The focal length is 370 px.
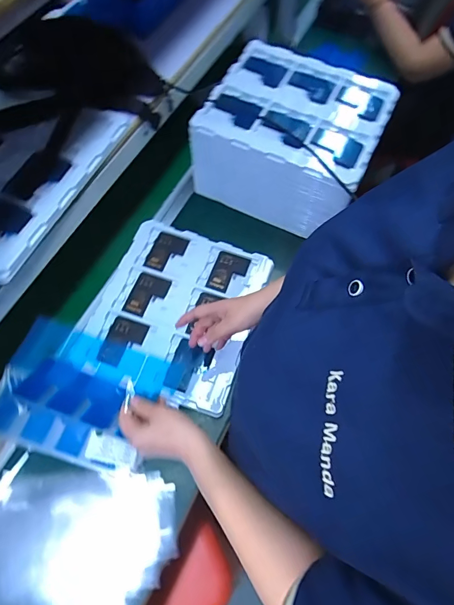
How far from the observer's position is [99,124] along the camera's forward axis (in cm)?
58.9

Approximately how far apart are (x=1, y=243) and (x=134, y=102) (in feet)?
1.021

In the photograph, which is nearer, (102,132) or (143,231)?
(102,132)

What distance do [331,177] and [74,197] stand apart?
1.339 ft

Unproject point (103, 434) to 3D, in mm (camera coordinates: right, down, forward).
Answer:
(-191, 205, 577)

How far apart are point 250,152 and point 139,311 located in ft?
1.150

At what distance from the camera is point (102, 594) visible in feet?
1.737

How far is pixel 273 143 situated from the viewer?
66.4cm

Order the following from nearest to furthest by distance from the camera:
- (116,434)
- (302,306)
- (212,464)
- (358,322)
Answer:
(358,322) < (302,306) < (212,464) < (116,434)

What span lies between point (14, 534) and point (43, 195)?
0.495 m

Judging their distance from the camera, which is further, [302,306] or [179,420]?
[179,420]

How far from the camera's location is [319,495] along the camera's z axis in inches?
8.66

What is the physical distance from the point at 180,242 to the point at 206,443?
0.428 m

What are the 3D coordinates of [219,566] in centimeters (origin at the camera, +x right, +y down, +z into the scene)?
(-1.5, 54.3, 76.7)

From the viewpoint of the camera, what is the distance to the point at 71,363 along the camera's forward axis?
645 millimetres

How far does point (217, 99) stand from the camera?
27.15 inches

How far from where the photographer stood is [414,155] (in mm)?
1079

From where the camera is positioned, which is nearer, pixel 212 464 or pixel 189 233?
pixel 212 464

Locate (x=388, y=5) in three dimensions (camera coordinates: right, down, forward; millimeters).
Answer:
(423, -777, 978)

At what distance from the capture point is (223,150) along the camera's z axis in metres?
0.696

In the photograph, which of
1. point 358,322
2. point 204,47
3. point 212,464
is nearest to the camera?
point 358,322

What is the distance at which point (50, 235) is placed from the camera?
0.527m

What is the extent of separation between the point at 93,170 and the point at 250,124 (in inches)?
11.71
